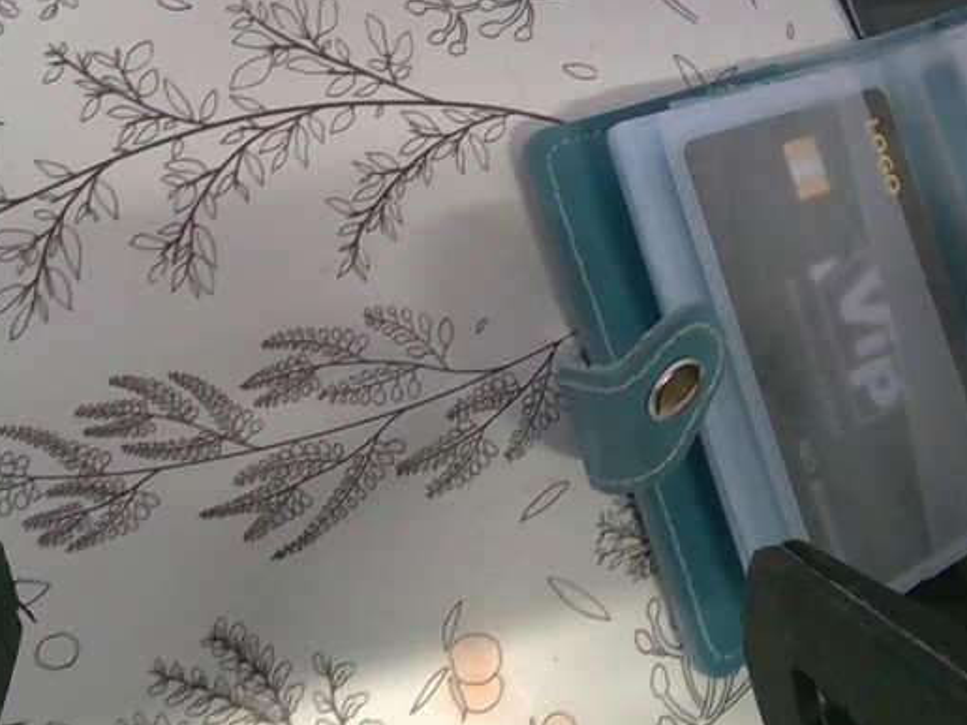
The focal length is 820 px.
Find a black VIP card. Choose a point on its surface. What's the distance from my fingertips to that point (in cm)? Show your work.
Where the fingertips would meet: pixel (383, 586), depth ≈ 9.5 cm
Black VIP card: pixel (819, 312), depth ≈ 14.5 cm
Forward = object depth - fingertip depth = 14.5 - 9.5 = 5.0 cm
Right of the fingertips ≈ 7.9 cm
Down from the fingertips ≈ -3.1 cm
Distance = sqrt(forward^2 + right^2 + down^2) = sqrt(5.0^2 + 7.9^2 + (-3.1)^2) = 9.8 cm
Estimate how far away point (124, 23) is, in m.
0.14
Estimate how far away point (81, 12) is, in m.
0.14
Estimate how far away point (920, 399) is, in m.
0.15
